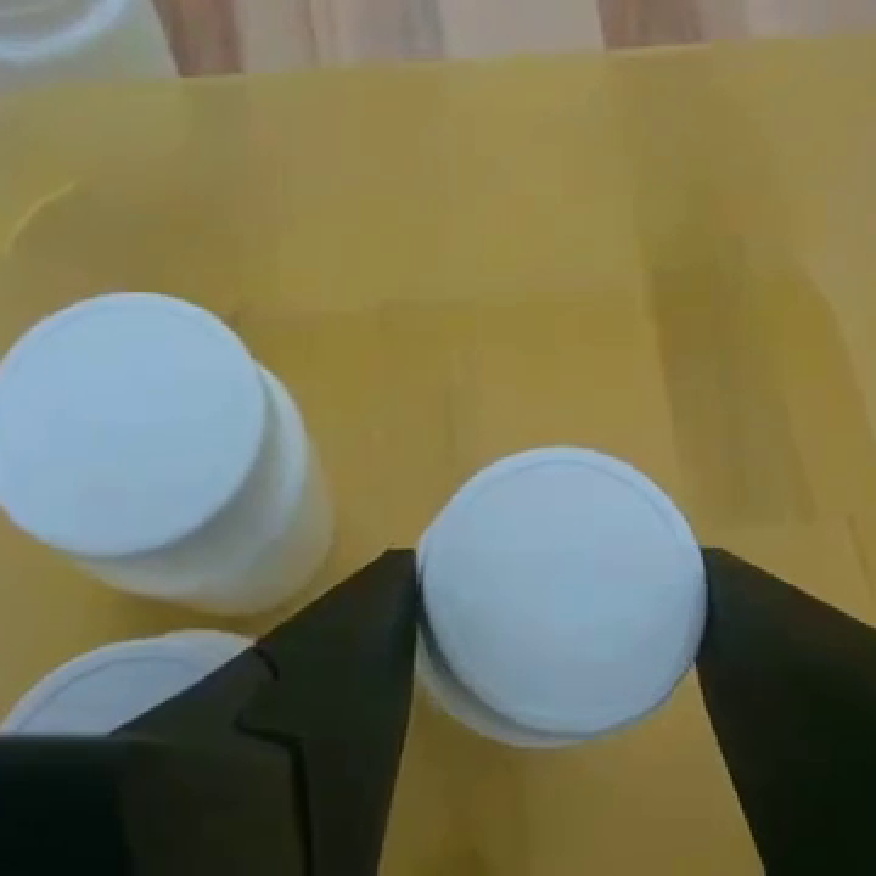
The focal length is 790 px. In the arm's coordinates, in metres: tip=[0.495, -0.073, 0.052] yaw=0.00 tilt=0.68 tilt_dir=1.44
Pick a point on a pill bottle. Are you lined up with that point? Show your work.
Pill bottle: pixel (560, 592)
Spot straight below the gripper: (557, 577)
Offset right in the picture ≈ -0.002 m
Offset up in the picture ≈ -0.004 m
Picture right, in the arm's axes = (cos(yaw), sin(yaw)) = (cos(0.00), sin(0.00)) = (1.000, 0.000)
Picture up, in the arm's axes = (-sin(yaw), cos(yaw)) = (0.000, 1.000)
Move = offset right × picture right + offset up × picture up = -0.002 × (1.000, 0.000) + (-0.004) × (0.000, 1.000) = (-0.002, -0.004) m
Target = tip + move = (0.495, -0.073) + (-0.002, -0.004) = (0.493, -0.077) m
Length of the move = √((-0.002)² + (-0.004)²) = 0.004 m
Lined up (within 0.02 m)? 0.004 < 0.02, so yes
